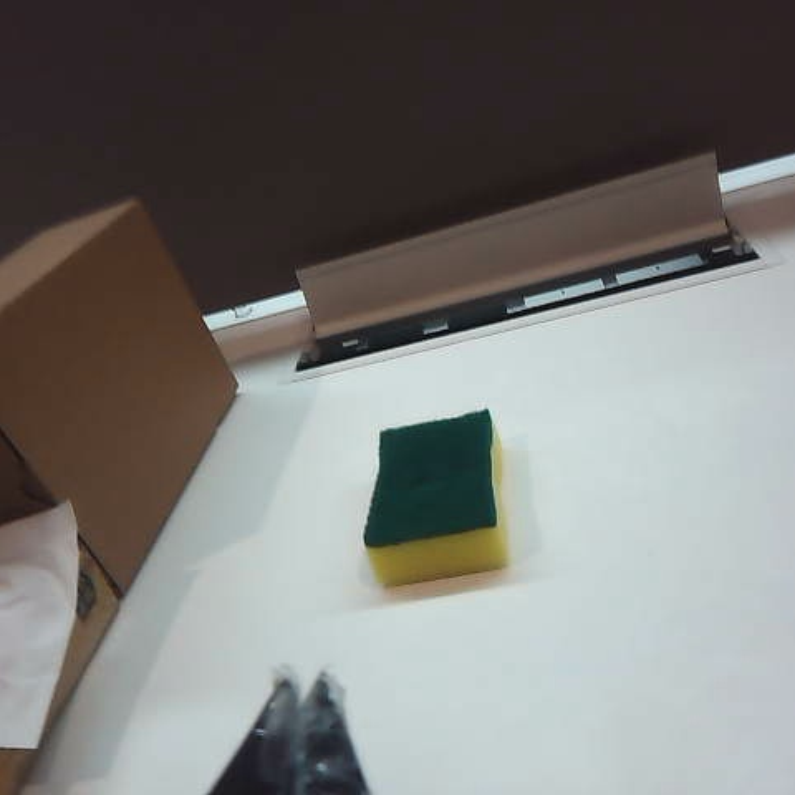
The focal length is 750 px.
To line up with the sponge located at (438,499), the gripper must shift right.
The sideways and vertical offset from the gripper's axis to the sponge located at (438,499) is 3 cm to the right and 17 cm down.
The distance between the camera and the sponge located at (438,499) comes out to 40 cm.
